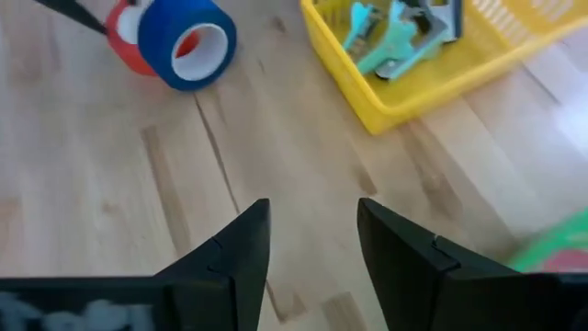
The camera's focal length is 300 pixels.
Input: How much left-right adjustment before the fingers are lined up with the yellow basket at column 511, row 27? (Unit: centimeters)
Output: right: 14.7 centimeters
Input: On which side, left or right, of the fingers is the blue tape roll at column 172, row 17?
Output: left
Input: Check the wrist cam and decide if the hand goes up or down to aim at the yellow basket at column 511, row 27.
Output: up
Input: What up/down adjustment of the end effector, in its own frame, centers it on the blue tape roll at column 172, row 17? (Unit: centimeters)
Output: up: 7.5 centimeters
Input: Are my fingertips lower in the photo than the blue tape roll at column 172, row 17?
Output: yes
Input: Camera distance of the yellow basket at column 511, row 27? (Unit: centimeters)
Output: ~21.4 centimeters
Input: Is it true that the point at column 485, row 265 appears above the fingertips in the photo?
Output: no
